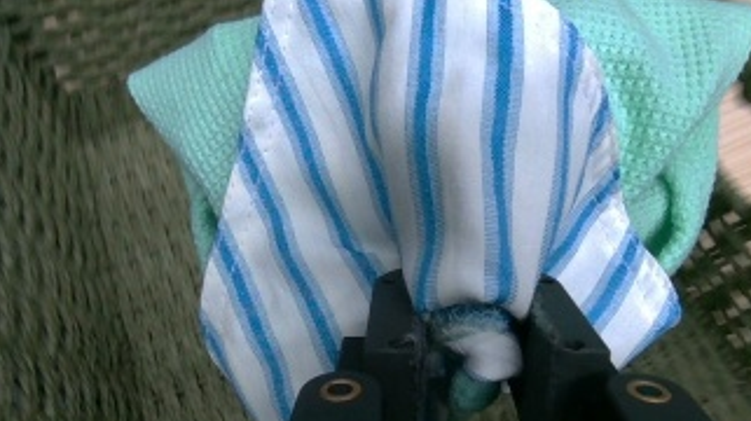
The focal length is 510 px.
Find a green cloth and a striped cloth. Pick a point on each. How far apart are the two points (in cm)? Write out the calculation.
Green cloth: pixel (672, 43), depth ≈ 9.8 cm
Striped cloth: pixel (426, 164), depth ≈ 8.1 cm
Gap in the image plane ≈ 5.5 cm
Depth gap = 9.8 − 8.1 = 1.7 cm
Straight-line distance = √(gap in the image plane² + depth gap²) = √(5.5² + 1.7²) = 5.8 cm
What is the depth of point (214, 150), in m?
0.100
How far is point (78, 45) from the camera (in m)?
0.268
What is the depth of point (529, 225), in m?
0.084
